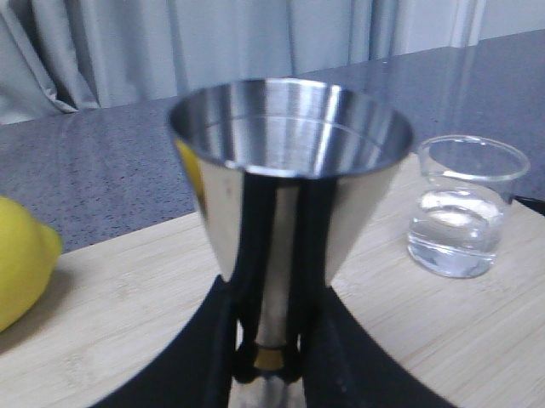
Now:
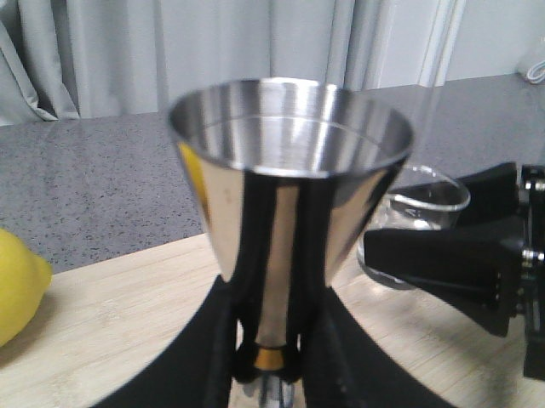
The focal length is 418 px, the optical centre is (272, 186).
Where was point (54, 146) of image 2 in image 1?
[74, 135]
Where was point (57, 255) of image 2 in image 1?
[77, 236]
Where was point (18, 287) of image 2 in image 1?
[20, 255]
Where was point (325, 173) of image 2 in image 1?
moved
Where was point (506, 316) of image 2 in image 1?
moved
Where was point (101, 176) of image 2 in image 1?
[121, 159]
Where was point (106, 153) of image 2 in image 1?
[125, 137]
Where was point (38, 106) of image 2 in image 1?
[57, 98]
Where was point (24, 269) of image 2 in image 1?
[26, 236]
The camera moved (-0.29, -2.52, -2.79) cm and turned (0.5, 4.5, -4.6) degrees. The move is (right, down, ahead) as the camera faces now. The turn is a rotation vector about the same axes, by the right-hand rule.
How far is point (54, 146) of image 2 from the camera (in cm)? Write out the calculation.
Same point in image 1: (74, 135)
Lens distortion: small
Corrected for the turn = (74, 135) rotated by (-0.5, -4.5, 4.6) degrees = (37, 119)
Disparity in y = 119 - 146 = -27 px
Pixels from centre = 119 - 186 = -67 px
Depth = (focal length * move down - pixels from centre * move ahead) / disparity = (418 * (-2.52) - (-67) * (-2.79)) / (-27) = (-1053.36 - 186.93) / (-27) = -1240.29 / (-27) = 45.9 cm
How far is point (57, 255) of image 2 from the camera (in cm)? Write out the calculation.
Same point in image 1: (77, 236)
Lens distortion: small
Corrected for the turn = (77, 236) rotated by (-0.5, -4.5, 4.6) degrees = (31, 224)
Disparity in y = 224 - 255 = -31 px
Pixels from centre = 224 - 186 = 38 px
Depth = (focal length * move down - pixels from centre * move ahead) / disparity = (418 * (-2.52) - 38 * (-2.79)) / (-31) = (-1053.36 - (-106.02)) / (-31) = -947.34 / (-31) = 30.6 cm
